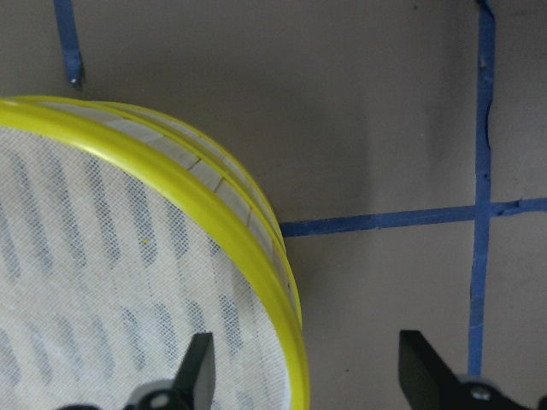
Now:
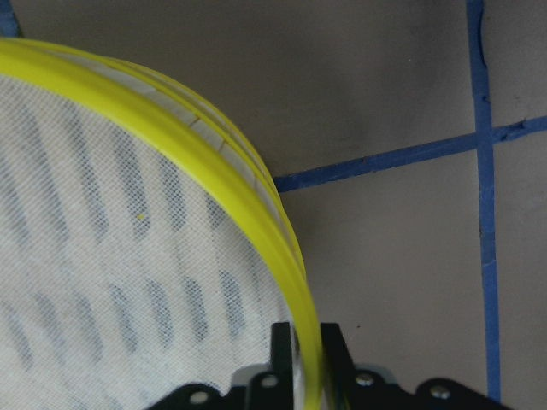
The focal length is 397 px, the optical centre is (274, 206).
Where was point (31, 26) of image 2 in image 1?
[94, 65]
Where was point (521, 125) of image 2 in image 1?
[517, 204]
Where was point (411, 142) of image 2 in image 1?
[415, 206]
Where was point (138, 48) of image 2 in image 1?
[184, 96]
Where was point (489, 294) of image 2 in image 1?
[473, 355]
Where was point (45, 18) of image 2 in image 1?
[107, 60]
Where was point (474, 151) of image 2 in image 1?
[472, 222]
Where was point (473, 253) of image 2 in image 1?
[462, 315]
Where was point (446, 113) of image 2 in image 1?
[450, 185]
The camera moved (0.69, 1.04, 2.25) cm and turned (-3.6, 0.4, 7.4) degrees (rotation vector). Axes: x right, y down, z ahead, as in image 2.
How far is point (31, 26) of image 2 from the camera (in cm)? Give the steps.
Same point in image 1: (94, 65)
Lens distortion: small
With the camera's turn undone = (94, 65) rotated by (3.6, -0.4, -7.4) degrees = (68, 61)
Shift in x = 68 - 31 = 37 px
Pixels from centre = 68 - 274 = -206 px
Depth = (focal length · move right - pixels from centre · move ahead) / shift = (397 · 0.69 - (-206) · 2.25) / 37 = (273.93 - (-463.5)) / 37 = 737.43 / 37 = 19.9 cm
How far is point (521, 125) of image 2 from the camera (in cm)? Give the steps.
Same point in image 1: (517, 204)
Lens distortion: small
With the camera's turn undone = (517, 204) rotated by (3.6, -0.4, -7.4) degrees = (510, 148)
Shift in y = 148 - 125 = 23 px
Pixels from centre = 148 - 206 = -58 px
Depth = (focal length · move down - pixels from centre · move ahead) / shift = (397 · 1.04 - (-58) · 2.25) / 23 = (412.88 - (-130.5)) / 23 = 543.38 / 23 = 23.6 cm
